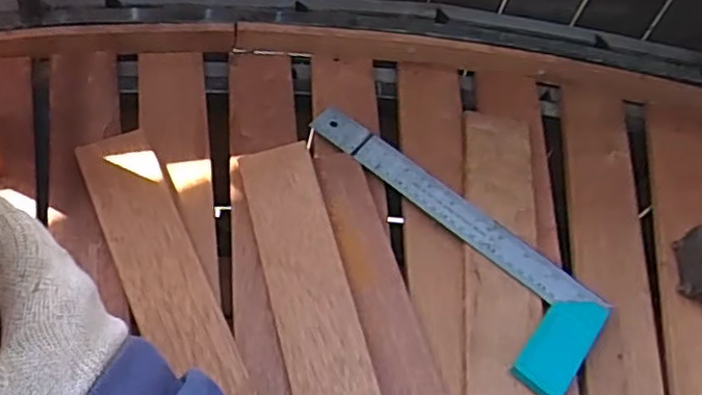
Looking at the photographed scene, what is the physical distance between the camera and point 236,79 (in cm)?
65.8

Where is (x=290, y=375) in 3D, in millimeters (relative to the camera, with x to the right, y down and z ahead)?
(-48, 137, 514)

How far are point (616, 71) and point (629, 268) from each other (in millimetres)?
235

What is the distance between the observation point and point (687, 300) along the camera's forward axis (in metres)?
0.64

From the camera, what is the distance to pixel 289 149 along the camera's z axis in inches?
23.89

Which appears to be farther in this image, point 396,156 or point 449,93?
point 449,93

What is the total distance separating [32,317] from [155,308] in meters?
0.19

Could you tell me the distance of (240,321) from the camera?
0.54 meters

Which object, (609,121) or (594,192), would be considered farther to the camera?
(609,121)

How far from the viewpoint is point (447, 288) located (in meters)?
0.59

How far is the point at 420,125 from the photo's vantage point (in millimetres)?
680

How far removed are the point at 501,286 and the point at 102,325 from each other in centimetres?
35.4

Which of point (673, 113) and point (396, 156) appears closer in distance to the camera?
point (396, 156)

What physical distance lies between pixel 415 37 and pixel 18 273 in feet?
1.61

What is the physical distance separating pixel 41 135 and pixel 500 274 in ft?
1.42

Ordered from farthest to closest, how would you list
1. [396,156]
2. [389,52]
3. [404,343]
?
[389,52]
[396,156]
[404,343]

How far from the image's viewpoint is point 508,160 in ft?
2.17

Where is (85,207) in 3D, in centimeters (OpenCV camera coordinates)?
(-23.0, 0.9, 55.2)

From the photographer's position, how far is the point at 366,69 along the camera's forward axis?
70.0 centimetres

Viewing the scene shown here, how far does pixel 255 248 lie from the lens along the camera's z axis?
56.4 centimetres

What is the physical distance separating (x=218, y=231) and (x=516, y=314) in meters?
0.26

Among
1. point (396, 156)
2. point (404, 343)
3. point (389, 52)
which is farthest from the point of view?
point (389, 52)

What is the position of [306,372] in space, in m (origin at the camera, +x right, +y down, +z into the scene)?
(-0.035, 0.134, 0.513)
